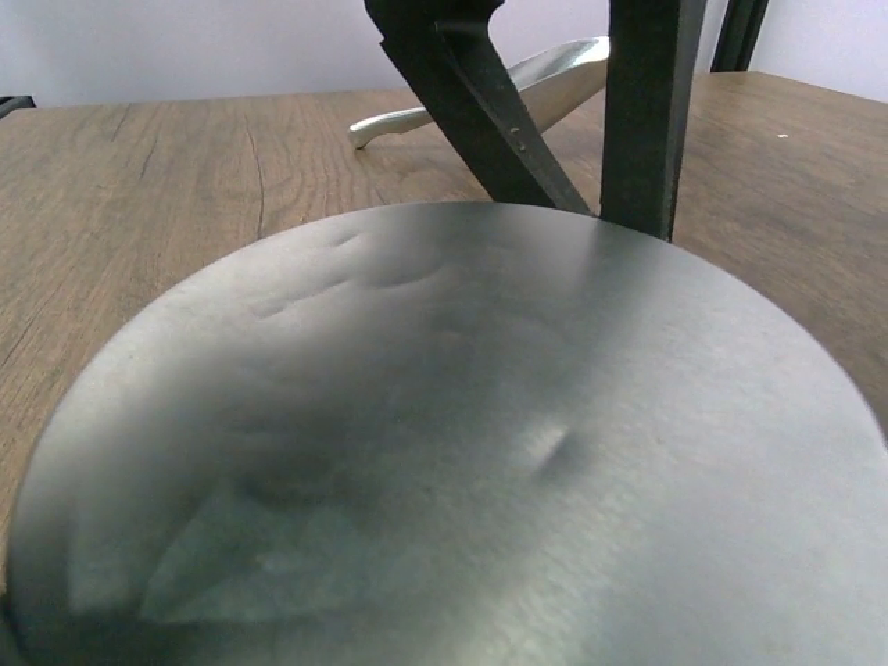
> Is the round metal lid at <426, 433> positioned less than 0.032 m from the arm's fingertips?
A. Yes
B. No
B
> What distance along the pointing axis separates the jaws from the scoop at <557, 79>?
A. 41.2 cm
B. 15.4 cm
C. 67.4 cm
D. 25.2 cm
D
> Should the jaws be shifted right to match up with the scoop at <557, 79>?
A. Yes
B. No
A
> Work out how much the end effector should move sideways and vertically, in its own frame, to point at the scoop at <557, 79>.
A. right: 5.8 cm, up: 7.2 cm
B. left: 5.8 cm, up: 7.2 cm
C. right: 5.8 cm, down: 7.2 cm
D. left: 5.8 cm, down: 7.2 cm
A
